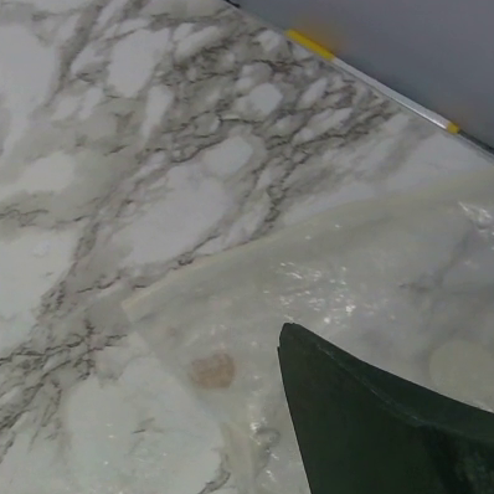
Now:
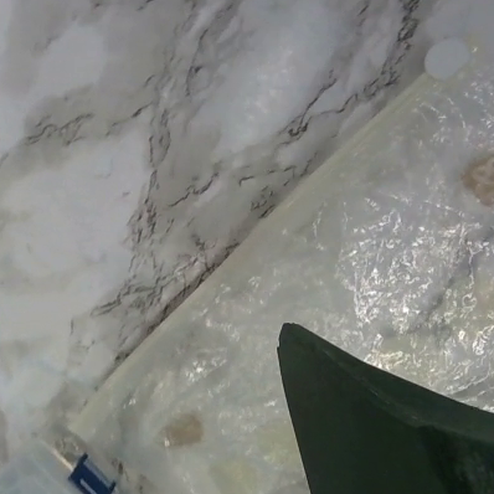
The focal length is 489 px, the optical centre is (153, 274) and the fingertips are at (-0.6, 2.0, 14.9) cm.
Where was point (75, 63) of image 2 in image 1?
[49, 175]
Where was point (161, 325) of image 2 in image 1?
[36, 390]
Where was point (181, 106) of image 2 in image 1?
[110, 223]
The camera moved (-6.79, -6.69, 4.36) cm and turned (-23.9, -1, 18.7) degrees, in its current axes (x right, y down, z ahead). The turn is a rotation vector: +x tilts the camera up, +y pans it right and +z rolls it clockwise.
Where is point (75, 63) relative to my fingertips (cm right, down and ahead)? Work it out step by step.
In image 1: (49, 175)
Lens distortion: small
Without the rotation = (49, 175) rotated by (23.9, 1, -18.7) degrees = (-28, -18)
Shift in x = -28 − 75 = -103 px
Pixels from centre = -28 − 153 = -181 px
Depth = (focal length × move right − pixels from centre × move ahead) / shift = (489 × (-6.79) − (-181) × 4.36) / (-103) = (-3320.31 − (-789.16)) / (-103) = -2531.15 / (-103) = 24.6 cm
Right of the camera = (x − centre x) × depth / focal length = (75 − 153) × 24.6 / 489 = -3.9 cm
Down from the camera = (y − centre y) × depth / focal length = (63 − 274) × 24.6 / 489 = -10.6 cm
Offset = (right, down, depth) − fingertips = (-3.9, -10.6, 24.6) − (-0.6, 2.0, 14.9) = (-3.3, -12.6, 9.7) cm
Would the fingertips close on that exact spot? no
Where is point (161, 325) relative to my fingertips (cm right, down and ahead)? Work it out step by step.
In image 1: (36, 390)
Lens distortion: small
Without the rotation = (36, 390) rotated by (23.9, 1, -18.7) degrees = (57, 216)
Shift in y = 216 − 325 = -109 px
Pixels from centre = 216 − 274 = -58 px
Depth = (focal length × move down − pixels from centre × move ahead) / shift = (489 × (-6.69) − (-58) × 4.36) / (-109) = (-3271.41 − (-252.88)) / (-109) = -3018.53 / (-109) = 27.7 cm
Right of the camera = (x − centre x) × depth / focal length = (161 − 153) × 27.7 / 489 = 0.5 cm
Down from the camera = (y − centre y) × depth / focal length = (325 − 274) × 27.7 / 489 = 2.9 cm
Offset = (right, down, depth) − fingertips = (0.5, 2.9, 27.7) − (-0.6, 2.0, 14.9) = (1.1, 0.9, 12.8) cm
Would the fingertips close on that exact spot? no
